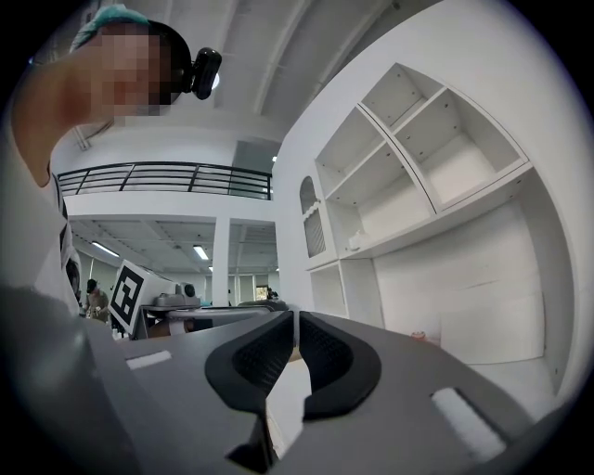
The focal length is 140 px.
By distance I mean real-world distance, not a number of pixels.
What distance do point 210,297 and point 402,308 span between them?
6.491 metres

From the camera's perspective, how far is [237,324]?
0.260ft

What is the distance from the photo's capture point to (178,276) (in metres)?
4.664

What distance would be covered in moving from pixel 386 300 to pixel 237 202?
2443mm

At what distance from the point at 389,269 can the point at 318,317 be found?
67.6cm

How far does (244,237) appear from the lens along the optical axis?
305.6cm

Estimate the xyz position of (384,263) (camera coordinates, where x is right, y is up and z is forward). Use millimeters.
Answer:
(438, -133, 636)

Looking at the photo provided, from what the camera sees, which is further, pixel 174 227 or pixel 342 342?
pixel 174 227

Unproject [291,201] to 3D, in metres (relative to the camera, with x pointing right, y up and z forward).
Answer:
(-0.077, 0.469, 1.792)

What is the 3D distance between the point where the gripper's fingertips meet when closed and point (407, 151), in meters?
0.569

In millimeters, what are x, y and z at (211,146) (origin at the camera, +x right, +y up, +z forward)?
(-2229, 2362, 2893)

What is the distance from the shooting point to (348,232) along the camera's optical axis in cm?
69.7

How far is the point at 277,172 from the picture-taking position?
2535mm

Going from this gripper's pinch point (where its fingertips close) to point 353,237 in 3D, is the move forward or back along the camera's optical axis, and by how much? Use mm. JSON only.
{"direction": "forward", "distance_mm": 417}

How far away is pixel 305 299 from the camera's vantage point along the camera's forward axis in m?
1.301

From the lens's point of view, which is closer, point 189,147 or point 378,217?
point 378,217

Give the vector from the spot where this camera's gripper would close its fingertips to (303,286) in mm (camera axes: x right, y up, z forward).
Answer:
(69, -434, 1255)

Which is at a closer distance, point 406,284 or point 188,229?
point 406,284

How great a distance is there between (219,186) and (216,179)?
166 mm

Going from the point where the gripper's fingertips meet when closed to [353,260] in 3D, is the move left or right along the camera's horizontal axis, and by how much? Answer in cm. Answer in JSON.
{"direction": "right", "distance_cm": 27.2}

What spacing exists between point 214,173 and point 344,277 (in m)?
3.125

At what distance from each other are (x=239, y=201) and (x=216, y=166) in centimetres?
122.1

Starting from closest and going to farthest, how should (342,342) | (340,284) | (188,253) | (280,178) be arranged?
(342,342), (340,284), (280,178), (188,253)

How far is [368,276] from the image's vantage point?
644 millimetres

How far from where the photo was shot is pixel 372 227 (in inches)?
28.32

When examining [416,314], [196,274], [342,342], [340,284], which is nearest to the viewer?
[342,342]

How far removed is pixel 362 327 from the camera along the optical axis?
7.7cm
